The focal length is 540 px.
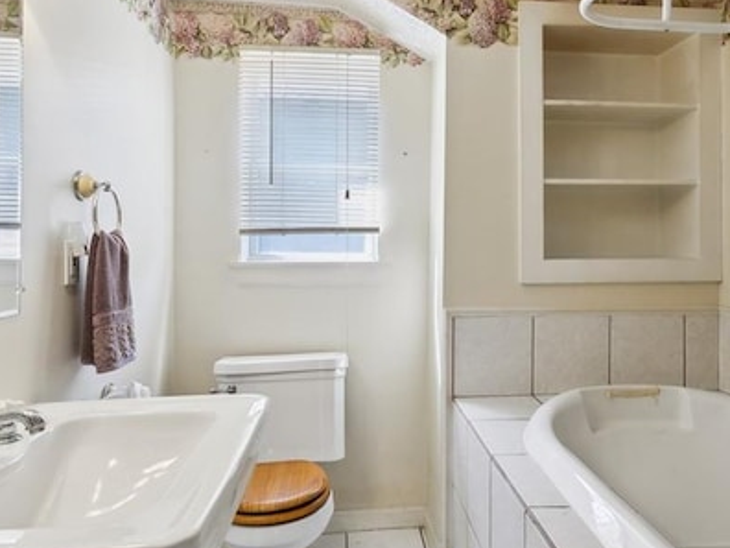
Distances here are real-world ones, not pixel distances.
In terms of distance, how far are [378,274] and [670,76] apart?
4.66 feet

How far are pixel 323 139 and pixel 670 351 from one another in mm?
1566

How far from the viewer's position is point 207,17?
7.02ft

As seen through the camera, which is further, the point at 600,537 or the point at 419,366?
the point at 419,366

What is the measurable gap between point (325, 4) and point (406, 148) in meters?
0.65

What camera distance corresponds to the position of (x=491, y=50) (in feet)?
6.05

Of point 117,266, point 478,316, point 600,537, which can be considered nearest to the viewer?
point 600,537

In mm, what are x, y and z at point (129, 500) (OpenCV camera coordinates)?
(-429, 417, 1094)

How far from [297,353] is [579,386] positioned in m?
1.09

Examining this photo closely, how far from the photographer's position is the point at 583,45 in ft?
6.44

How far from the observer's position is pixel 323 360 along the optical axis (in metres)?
2.09

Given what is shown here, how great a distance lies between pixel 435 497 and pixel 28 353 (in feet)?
4.82

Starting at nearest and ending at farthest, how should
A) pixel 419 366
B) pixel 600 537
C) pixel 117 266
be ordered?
pixel 600 537 → pixel 117 266 → pixel 419 366

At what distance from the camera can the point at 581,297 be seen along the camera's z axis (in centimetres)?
191

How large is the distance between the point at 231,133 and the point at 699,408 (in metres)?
1.96

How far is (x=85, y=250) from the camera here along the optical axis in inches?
57.8

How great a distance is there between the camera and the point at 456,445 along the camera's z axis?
190cm

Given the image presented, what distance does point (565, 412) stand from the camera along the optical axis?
1.61 meters

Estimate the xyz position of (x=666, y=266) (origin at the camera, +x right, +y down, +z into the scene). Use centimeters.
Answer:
(112, -3, 188)

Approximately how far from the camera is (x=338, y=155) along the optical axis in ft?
7.13

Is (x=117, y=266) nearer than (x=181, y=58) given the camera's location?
Yes

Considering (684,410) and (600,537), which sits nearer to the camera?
(600,537)

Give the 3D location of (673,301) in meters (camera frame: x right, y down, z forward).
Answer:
(1.16, 0.10, 1.91)
